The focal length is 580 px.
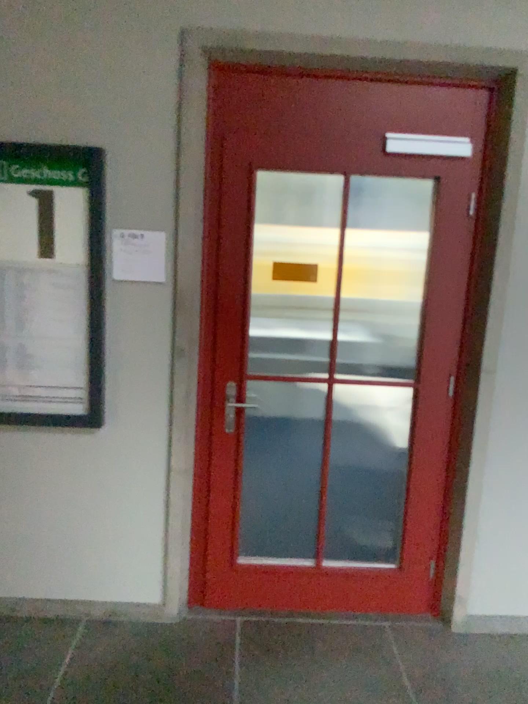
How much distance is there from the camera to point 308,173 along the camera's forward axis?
7.78 feet

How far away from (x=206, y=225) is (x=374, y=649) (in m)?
1.91

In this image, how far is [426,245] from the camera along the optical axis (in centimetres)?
243

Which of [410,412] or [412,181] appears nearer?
[412,181]

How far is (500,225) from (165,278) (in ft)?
4.55

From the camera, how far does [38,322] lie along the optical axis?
2.39 meters

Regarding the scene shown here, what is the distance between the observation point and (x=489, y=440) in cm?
248

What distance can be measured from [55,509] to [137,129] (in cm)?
163

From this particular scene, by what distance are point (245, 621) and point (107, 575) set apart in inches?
25.4

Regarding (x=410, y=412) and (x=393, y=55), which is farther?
(x=410, y=412)

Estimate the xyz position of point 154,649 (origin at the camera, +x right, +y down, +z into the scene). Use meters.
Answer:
(-0.45, 1.25, 2.38)

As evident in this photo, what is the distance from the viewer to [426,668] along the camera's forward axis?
2359mm

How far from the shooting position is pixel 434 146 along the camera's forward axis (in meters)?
2.38

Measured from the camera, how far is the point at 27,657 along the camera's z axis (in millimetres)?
2293

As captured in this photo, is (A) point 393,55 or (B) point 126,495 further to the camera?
(B) point 126,495

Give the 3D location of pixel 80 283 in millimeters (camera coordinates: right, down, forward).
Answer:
(-744, -248, 2359)

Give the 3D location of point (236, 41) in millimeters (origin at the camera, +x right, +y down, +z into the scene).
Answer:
(-100, -1146, 2197)

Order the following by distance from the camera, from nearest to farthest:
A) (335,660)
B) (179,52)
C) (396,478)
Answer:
(179,52) < (335,660) < (396,478)

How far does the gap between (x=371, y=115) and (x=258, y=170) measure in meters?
0.51

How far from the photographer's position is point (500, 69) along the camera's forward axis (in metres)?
2.30

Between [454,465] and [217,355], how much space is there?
3.79ft

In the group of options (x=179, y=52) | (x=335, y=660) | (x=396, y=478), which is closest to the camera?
(x=179, y=52)

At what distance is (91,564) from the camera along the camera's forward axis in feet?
8.41
